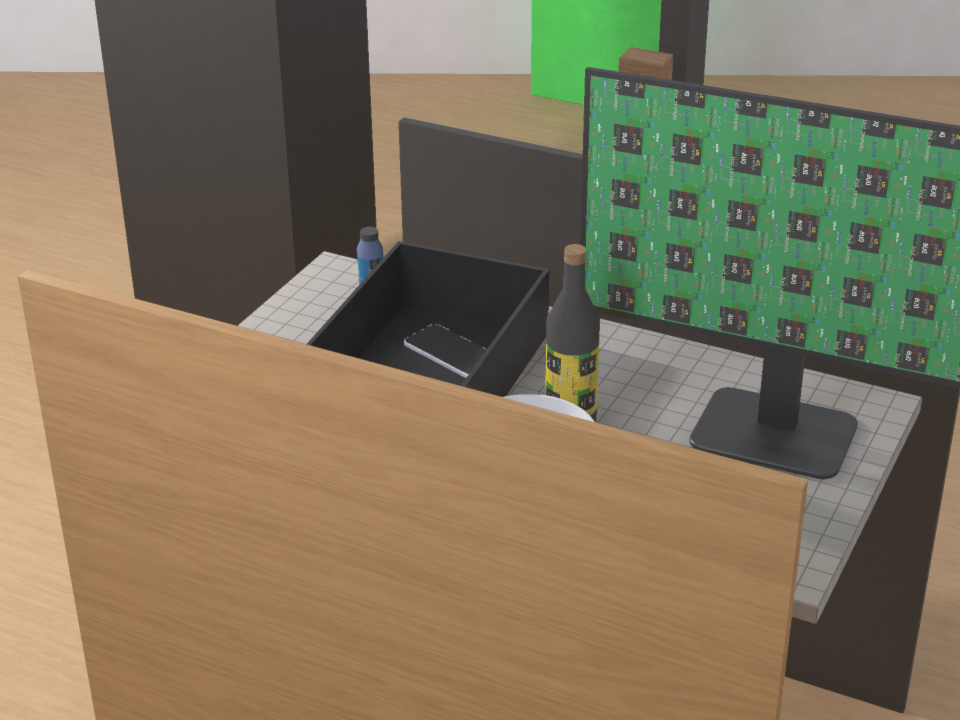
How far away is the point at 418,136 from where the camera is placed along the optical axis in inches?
124.59

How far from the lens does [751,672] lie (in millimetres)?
2034

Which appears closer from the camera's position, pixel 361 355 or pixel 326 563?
pixel 326 563

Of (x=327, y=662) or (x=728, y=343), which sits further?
(x=728, y=343)

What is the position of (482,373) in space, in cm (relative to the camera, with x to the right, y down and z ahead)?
(0.4, 2.0, 248.5)

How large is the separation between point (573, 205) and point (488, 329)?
0.417 meters

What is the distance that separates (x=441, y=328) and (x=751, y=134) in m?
0.682

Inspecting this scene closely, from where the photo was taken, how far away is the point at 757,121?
2277 mm

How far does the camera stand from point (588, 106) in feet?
7.766

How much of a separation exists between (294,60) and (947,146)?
1.758 meters

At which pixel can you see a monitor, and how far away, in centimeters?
(774,245), 236.1 centimeters

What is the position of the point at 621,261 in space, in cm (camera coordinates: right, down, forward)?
(20.4, -14.2, 247.3)

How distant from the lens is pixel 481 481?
2.077 m

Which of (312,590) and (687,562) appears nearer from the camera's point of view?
(687,562)

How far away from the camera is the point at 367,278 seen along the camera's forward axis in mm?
2681

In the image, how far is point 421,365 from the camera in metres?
2.684

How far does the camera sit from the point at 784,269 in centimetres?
237.4

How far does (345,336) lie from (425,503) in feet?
1.831

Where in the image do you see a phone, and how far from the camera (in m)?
(446,348), 2.710 m
